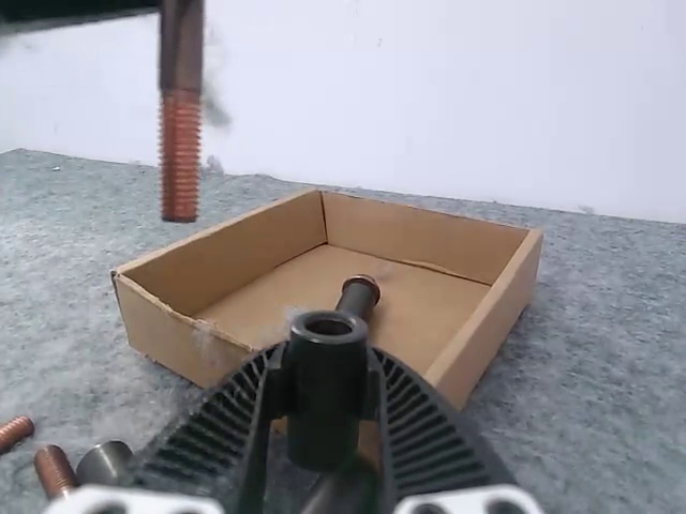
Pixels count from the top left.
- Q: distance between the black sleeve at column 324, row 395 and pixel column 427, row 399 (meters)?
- 0.024 meters
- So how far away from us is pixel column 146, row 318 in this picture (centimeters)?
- 20.6 centimeters
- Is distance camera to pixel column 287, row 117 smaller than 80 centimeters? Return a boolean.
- True
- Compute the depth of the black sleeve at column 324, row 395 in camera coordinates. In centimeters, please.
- 10.9 centimeters
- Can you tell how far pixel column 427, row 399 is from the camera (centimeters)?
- 9.8 centimeters
